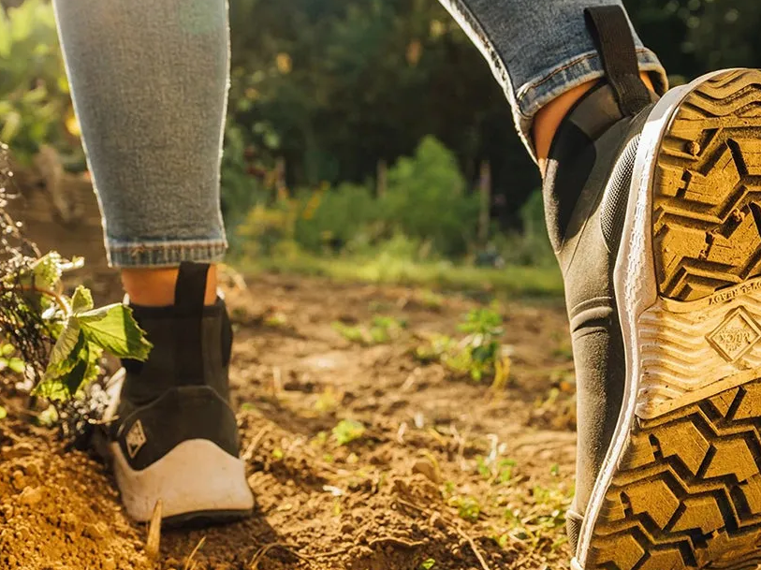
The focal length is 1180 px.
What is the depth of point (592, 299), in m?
0.68
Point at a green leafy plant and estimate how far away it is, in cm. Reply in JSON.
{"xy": [53, 322], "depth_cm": 77.8}
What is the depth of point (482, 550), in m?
0.77
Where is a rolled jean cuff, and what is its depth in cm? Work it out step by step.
Pixel: (579, 77)
Endpoints: (515, 95), (658, 61)
Size in the image = √((658 − 515)² + (95 − 61)²) = 147 px
Real size ≈ 8.9 cm
Depth = focal length × real size / size in the image = 1180 × 8.9 / 147 = 71.4 cm
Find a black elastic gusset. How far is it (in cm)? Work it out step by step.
Pixel: (565, 178)
Endpoints: (554, 252), (576, 125)
Size in the image = √((576 − 554)² + (252 − 125)²) = 129 px
Real size ≈ 7.7 cm
Depth = focal length × real size / size in the image = 1180 × 7.7 / 129 = 70.4 cm
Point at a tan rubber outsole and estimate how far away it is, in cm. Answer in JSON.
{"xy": [723, 344], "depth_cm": 64.1}
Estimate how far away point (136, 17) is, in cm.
77.1
